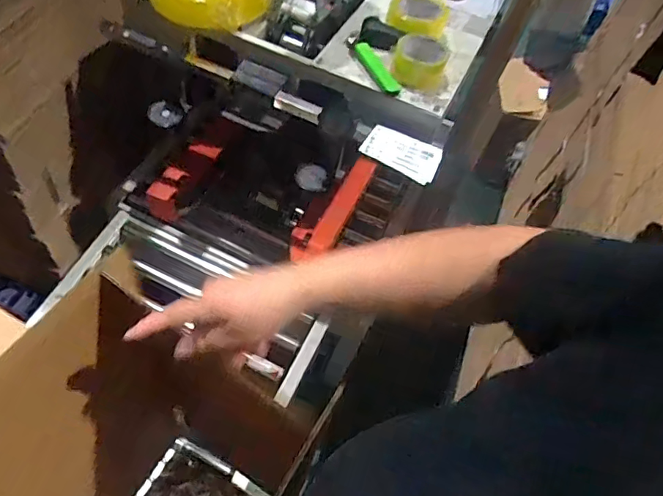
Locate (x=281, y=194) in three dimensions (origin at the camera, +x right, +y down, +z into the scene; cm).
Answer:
(-13.5, -14.0, 134.4)

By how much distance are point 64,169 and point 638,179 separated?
4.034ft

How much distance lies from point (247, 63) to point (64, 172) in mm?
591

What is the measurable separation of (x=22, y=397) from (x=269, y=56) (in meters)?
0.709

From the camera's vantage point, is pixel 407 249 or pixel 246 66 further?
pixel 246 66

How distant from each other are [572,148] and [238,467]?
1203 millimetres

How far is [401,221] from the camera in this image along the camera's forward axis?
125.7cm

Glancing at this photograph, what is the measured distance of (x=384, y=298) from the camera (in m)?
0.465

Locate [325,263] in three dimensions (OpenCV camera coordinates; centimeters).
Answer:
(-0.6, 1.5, 46.3)

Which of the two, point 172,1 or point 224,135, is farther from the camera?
point 224,135

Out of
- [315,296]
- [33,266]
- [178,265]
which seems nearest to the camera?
[315,296]

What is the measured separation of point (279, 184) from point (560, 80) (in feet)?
2.293

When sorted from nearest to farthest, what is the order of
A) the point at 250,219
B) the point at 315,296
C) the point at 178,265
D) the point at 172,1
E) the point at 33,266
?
the point at 315,296, the point at 172,1, the point at 178,265, the point at 250,219, the point at 33,266

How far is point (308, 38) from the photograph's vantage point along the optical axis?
42.40 inches

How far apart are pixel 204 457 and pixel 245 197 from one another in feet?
2.171

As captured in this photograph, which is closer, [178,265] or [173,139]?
[178,265]

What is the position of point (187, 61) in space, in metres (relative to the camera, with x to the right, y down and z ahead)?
(-0.272, -0.352, 0.948)

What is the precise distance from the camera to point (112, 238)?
1.154 metres

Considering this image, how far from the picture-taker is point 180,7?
91.6 cm

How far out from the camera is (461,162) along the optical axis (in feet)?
6.411

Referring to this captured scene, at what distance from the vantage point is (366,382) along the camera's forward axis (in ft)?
2.547

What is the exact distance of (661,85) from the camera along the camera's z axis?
1.180 meters

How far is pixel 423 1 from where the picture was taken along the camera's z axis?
1.037m
